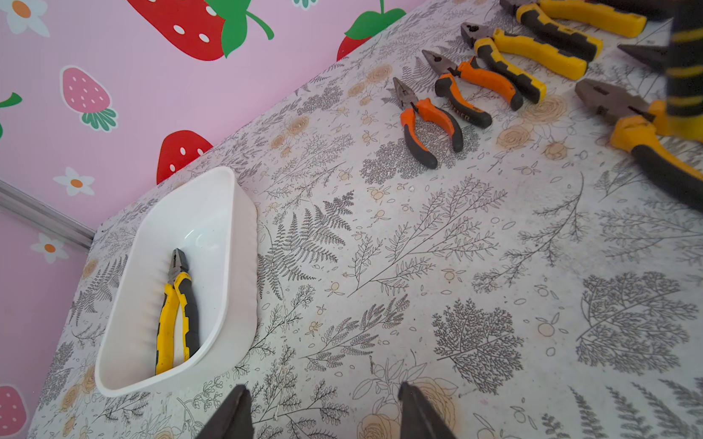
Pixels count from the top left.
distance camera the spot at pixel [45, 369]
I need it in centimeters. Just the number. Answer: 43
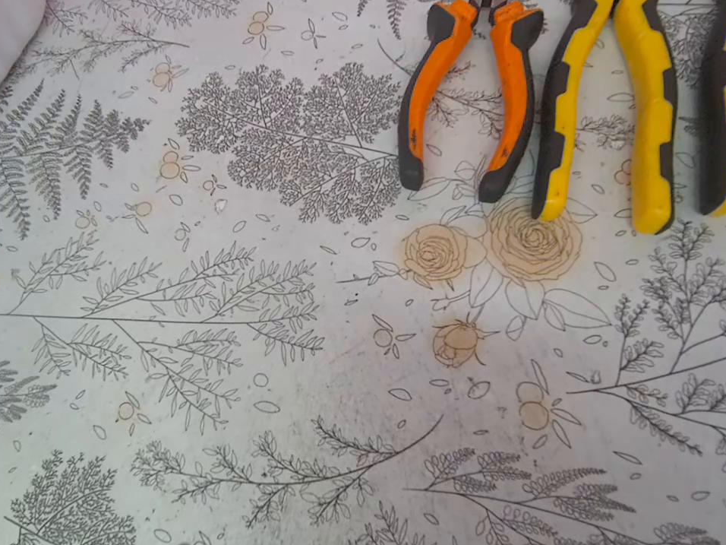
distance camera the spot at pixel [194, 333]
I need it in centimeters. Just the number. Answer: 23
